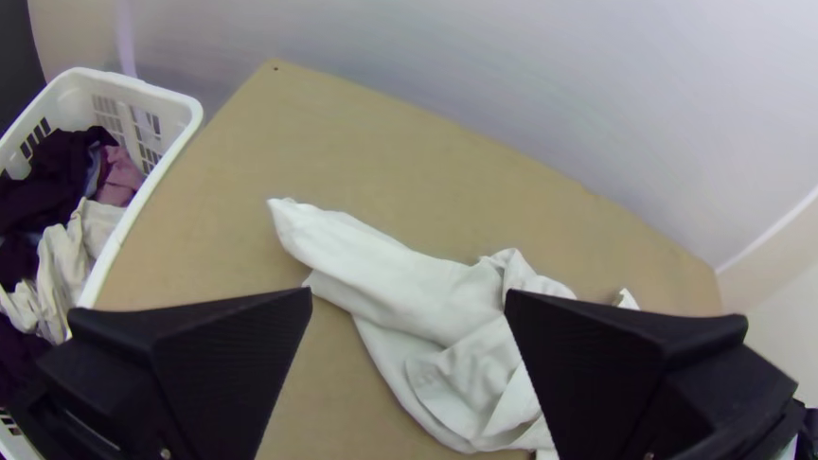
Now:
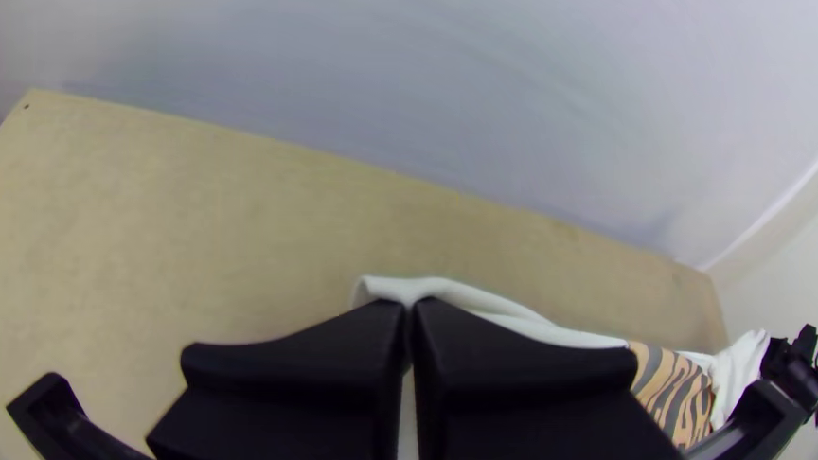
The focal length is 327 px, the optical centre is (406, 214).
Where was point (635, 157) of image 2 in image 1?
[641, 160]
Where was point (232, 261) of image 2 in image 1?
[444, 167]
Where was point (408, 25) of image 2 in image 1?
[516, 75]
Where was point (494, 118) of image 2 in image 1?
[554, 127]
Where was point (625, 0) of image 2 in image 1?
[628, 67]
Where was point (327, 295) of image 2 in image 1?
[481, 187]
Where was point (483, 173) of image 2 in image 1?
[546, 159]
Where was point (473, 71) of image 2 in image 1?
[545, 101]
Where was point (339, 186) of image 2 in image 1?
[482, 148]
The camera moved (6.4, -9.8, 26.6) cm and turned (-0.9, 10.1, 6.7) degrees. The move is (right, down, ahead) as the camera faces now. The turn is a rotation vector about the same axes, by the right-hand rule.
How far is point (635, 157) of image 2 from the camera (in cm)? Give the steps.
Match in image 1: (641, 160)
Lens distortion: too large to triangulate
Estimated depth ≈ 35.1 cm
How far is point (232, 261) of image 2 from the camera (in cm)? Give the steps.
Match in image 1: (444, 167)
Lens distortion: too large to triangulate
Estimated depth ≈ 16.4 cm
